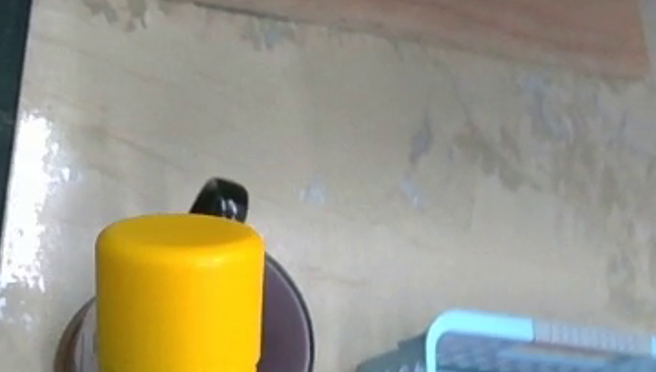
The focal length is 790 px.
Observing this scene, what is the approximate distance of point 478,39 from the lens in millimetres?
587

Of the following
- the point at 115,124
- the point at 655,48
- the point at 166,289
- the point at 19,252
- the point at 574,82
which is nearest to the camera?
the point at 166,289

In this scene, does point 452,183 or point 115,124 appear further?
point 452,183

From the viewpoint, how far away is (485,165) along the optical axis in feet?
1.85

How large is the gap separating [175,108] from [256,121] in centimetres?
5.2

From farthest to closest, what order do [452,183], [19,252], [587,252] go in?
[587,252], [452,183], [19,252]

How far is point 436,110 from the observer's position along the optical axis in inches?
22.03

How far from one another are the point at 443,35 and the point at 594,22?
0.461ft

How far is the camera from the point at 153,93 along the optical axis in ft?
1.52

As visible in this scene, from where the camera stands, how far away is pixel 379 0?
1.815ft

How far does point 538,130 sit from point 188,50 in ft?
0.86

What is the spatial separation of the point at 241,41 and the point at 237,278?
0.40 meters

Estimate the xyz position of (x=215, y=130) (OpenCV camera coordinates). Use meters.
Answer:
(-0.068, -0.033, 0.474)

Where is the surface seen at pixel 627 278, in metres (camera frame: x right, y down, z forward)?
(0.205, 0.066, 0.590)

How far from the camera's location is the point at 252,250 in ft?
0.41

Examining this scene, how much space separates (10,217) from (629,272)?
1.394 ft

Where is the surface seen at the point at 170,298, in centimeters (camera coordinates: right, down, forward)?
(-2.4, 1.7, 11.8)

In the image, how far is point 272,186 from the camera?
0.48 metres

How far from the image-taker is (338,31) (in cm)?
54.3

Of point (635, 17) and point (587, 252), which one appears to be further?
point (635, 17)

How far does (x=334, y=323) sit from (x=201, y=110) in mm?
149

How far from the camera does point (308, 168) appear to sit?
1.627 feet

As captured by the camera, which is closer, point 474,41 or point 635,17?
point 474,41
